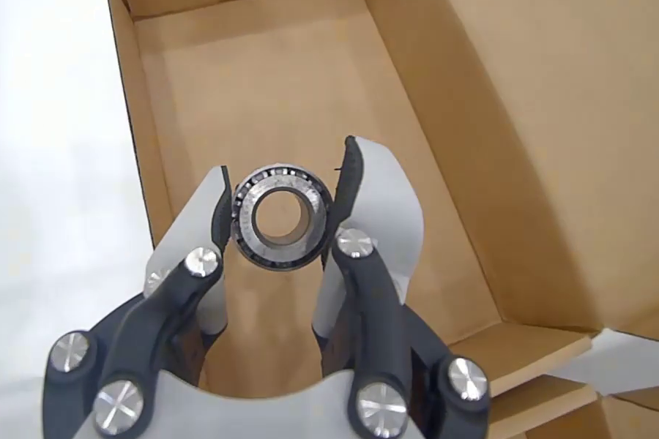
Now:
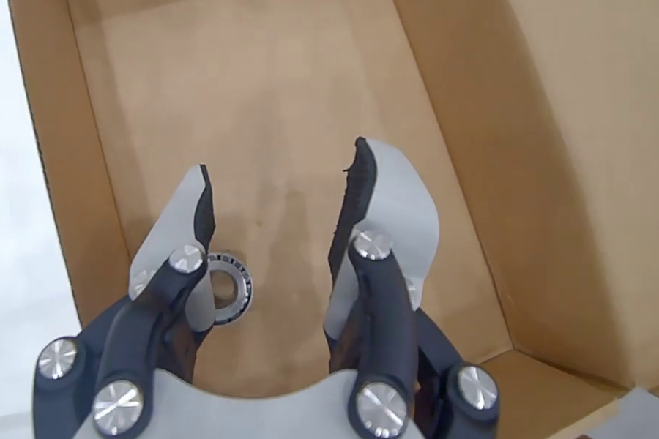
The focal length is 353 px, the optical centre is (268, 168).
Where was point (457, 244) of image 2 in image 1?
[446, 231]
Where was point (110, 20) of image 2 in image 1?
[169, 52]
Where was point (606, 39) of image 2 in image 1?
[542, 60]
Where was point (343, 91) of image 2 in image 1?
[348, 109]
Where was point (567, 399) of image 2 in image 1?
[545, 342]
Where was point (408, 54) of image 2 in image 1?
[399, 83]
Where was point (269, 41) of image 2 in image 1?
[290, 71]
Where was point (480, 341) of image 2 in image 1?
[472, 315]
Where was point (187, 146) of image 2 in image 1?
[226, 147]
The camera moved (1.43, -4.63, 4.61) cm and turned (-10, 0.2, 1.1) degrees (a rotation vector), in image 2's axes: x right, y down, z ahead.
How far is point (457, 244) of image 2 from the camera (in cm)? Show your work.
In image 1: (446, 231)
Lens distortion: small
Corrected for the turn = (446, 231) rotated by (10, -0.2, -1.1) degrees = (442, 165)
Shift in y = 165 - 244 = -79 px
Pixels from centre = 165 - 168 = -3 px
Depth = (focal length * move down - pixels from centre * move ahead) / shift = (353 * (-4.63) - (-3) * 4.61) / (-79) = (-1634.39 - (-13.83)) / (-79) = -1620.56 / (-79) = 20.5 cm
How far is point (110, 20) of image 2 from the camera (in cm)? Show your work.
In image 1: (169, 52)
Lens distortion: small
Corrected for the turn = (169, 52) rotated by (10, -0.2, -1.1) degrees = (157, -19)
Shift in x = 157 - 110 = 47 px
Pixels from centre = 157 - 268 = -111 px
Depth = (focal length * move right - pixels from centre * move ahead) / shift = (353 * 1.43 - (-111) * 4.61) / 47 = (504.79 - (-511.71)) / 47 = 1016.5 / 47 = 21.6 cm
